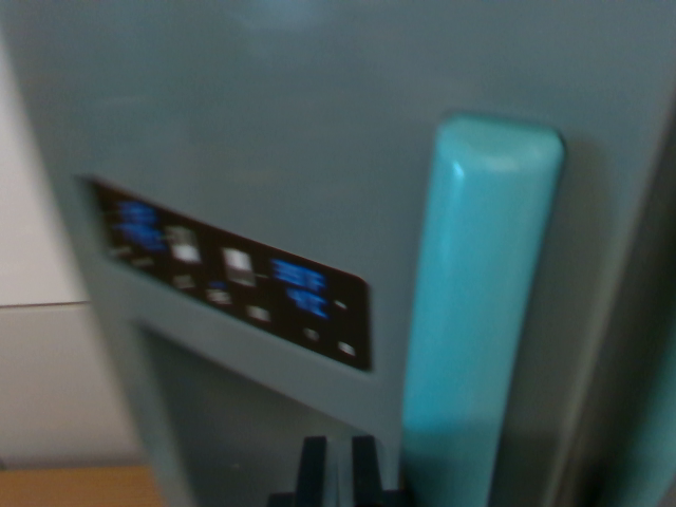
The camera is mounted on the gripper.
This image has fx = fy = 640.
**Question:** Quick sanity check: the spot at <363, 447> more than 2.4 in out from the camera? (yes/no)
**Answer:** yes

**Question:** Estimate the camera's range to the spot at <101, 442>.
**Answer:** 22.8 in

**Question:** Find the distance between the spot at <20, 260> and the camera.
**Answer:** 18.0 in

**Question:** Tell me the distance between the spot at <23, 362> and the spot at <78, 402>.
**Answer:** 2.3 in

